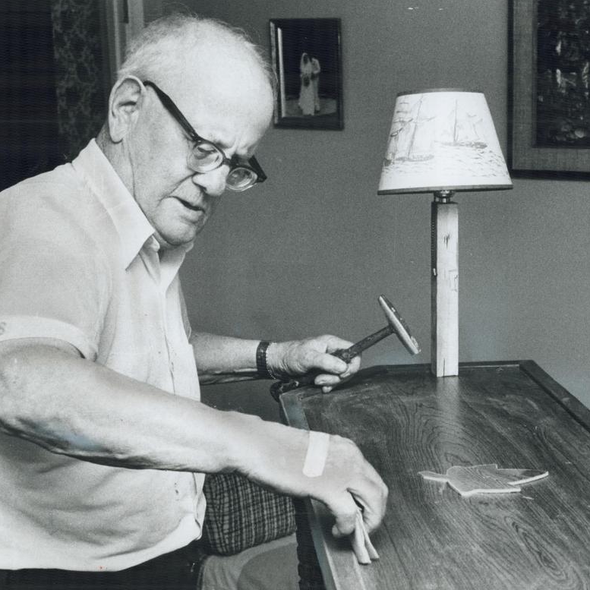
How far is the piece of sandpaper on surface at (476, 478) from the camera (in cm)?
185.2
